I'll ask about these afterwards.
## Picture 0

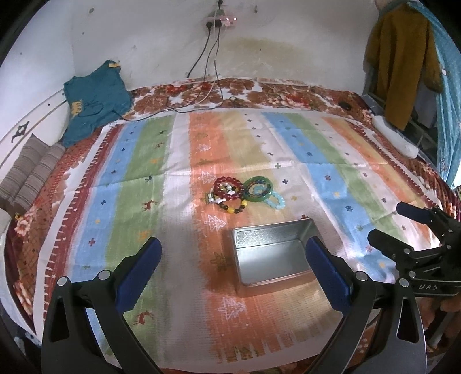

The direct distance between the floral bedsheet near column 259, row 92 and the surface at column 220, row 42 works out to 39.3 cm.
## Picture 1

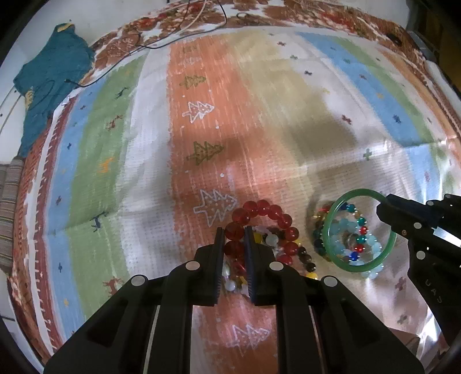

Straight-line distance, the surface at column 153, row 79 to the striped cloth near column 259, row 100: 19.8 cm.
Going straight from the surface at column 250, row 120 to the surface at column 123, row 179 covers 17.0 cm.
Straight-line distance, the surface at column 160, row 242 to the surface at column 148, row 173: 8.0 cm.
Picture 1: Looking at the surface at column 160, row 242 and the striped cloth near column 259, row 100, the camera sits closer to the surface at column 160, row 242.
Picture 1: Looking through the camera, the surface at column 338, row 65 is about 24.0 cm away.
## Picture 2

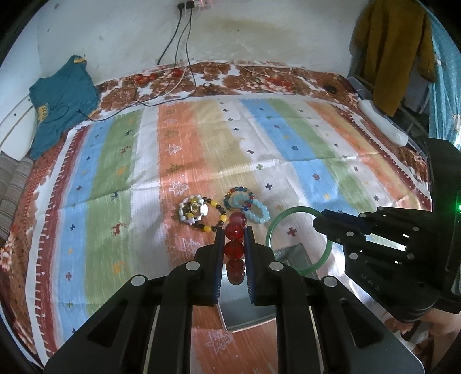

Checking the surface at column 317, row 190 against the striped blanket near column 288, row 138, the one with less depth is the surface at column 317, row 190.
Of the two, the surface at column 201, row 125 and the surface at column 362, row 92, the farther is the surface at column 362, row 92.
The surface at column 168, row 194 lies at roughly 34.5 cm from the camera.
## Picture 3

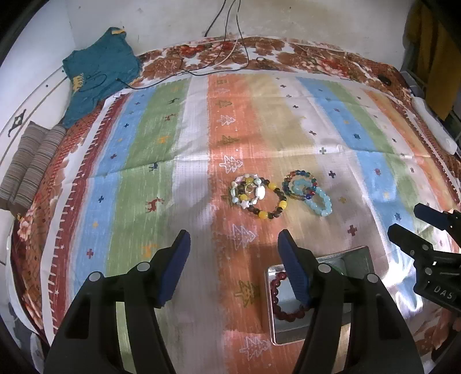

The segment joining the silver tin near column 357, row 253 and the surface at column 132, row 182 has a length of 38.9 cm.
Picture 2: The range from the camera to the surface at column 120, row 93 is 60.8 cm.
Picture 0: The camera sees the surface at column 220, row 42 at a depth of 75.9 cm.
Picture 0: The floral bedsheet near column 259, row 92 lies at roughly 86.7 cm from the camera.
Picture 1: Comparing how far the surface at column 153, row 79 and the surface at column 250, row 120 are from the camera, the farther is the surface at column 153, row 79.
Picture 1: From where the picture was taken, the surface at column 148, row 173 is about 18.4 cm away.
